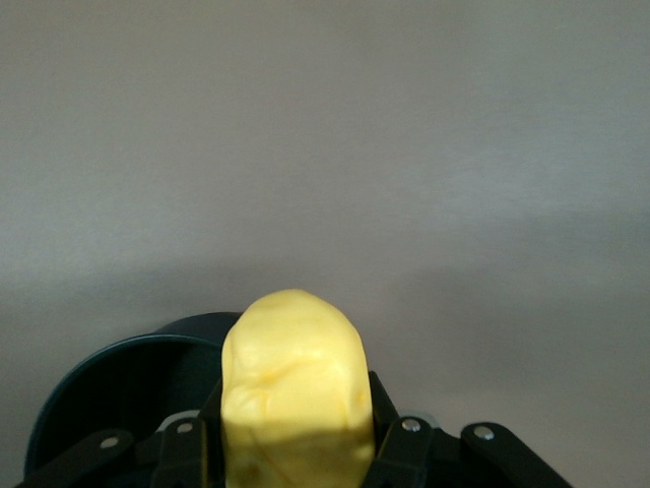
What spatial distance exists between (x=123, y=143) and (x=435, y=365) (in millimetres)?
290

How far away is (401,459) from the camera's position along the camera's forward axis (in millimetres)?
95

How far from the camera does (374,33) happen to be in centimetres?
29.0

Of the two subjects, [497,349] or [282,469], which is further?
[497,349]

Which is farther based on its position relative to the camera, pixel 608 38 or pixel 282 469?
pixel 608 38

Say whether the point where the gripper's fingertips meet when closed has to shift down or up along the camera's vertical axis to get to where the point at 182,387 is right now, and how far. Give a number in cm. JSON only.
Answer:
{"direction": "down", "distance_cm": 4.9}

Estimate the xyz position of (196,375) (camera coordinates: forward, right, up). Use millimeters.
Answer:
(298, -99, -99)

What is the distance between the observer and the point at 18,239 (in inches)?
11.92

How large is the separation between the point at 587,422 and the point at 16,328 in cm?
44.2

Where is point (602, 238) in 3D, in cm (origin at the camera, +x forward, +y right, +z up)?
(28.7, 20.3, 0.5)

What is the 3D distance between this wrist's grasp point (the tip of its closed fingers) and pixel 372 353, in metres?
0.140

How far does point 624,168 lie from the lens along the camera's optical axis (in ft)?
0.937

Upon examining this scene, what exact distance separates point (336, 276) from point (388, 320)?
0.051 m

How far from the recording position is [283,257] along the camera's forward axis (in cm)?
29.6

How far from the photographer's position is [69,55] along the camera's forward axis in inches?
11.71

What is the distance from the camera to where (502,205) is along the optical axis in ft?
0.950

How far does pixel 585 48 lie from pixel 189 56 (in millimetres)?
294

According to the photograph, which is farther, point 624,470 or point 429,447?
point 624,470

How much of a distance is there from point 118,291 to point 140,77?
16.4 cm

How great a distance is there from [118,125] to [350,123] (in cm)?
17.7

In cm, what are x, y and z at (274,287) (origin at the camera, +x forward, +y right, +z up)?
(29.7, -4.0, -3.1)

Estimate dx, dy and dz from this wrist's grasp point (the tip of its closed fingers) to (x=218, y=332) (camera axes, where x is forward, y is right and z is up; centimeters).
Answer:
(6.7, -5.3, 0.8)

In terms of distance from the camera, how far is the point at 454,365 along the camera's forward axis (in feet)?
0.961

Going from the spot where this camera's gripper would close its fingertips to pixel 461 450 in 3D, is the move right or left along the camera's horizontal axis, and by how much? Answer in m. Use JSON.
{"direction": "right", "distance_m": 0.047}

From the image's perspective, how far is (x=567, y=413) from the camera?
0.290 meters
